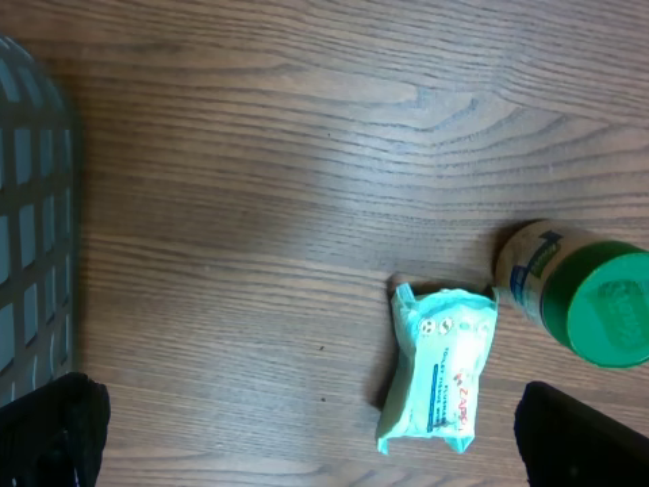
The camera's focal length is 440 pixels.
How much larger is the depth of the point at (357, 92) than that of the point at (648, 259), in millimetres? Tell me briefly. Answer: Estimated 47 mm.
From where this photo was taken, how far away is the point at (164, 420), in millimetres? Tell me briefly. Answer: The depth is 320 mm.
For this image, determine the depth of the point at (84, 276). In millimetres, please. Tell me briefly. Answer: Close to 287 mm.
Taking depth into account, what's the distance between the point at (532, 39) and the point at (648, 259), in millimetres? Tell me briefly. Answer: I get 147 mm.
